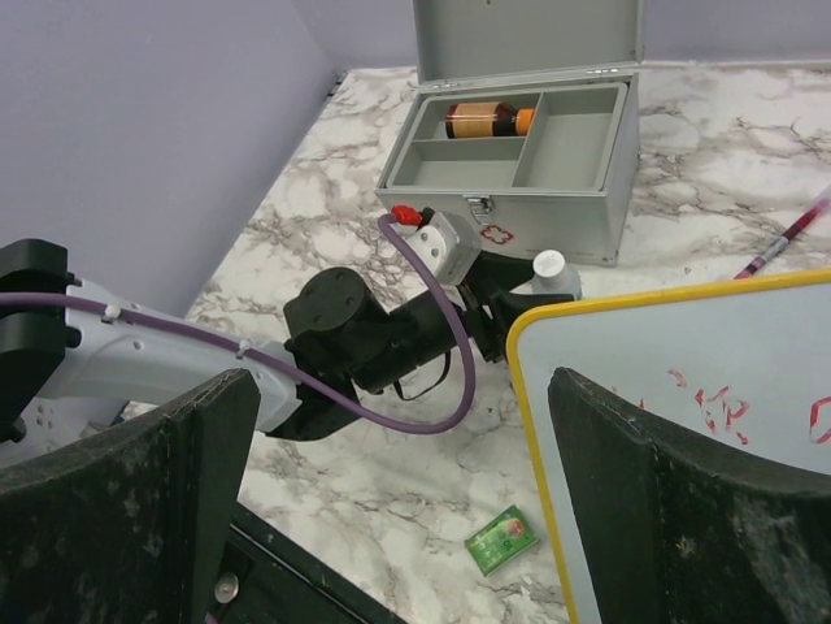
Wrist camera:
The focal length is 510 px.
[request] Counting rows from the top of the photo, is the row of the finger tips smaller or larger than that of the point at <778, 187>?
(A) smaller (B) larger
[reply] (B)
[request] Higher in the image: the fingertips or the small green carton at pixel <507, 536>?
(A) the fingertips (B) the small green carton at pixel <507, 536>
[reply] (A)
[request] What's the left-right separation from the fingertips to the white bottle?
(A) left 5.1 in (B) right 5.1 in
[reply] (B)
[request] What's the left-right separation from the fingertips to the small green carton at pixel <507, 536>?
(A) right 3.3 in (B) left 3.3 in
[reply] (A)
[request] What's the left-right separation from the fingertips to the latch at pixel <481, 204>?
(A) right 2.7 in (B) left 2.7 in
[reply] (A)
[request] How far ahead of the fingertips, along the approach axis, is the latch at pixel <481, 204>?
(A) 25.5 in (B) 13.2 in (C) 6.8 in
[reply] (B)
